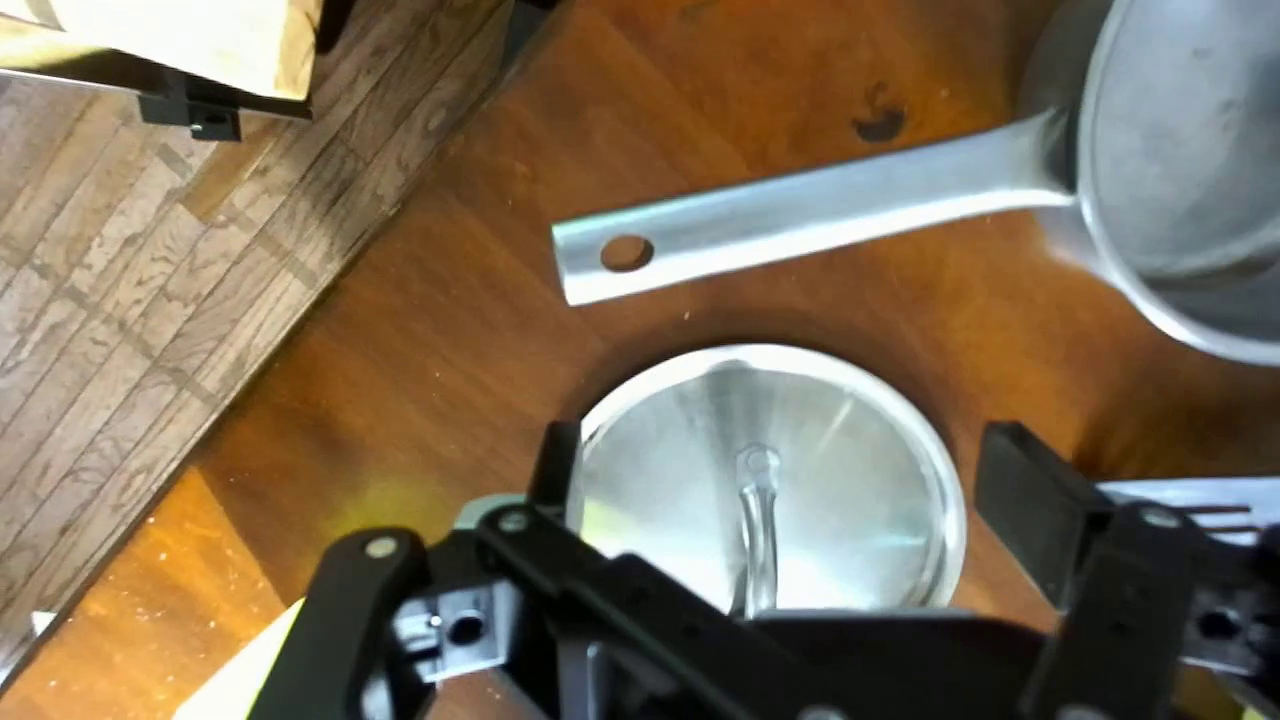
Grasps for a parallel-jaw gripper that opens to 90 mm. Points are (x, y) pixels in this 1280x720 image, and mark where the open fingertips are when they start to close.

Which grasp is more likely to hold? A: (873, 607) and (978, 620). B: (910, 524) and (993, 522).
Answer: B

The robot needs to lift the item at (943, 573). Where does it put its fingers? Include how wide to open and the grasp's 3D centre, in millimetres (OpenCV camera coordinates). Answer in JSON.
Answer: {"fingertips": [[891, 519], [1012, 534]], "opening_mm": 55, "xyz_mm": [140, 74, 333]}

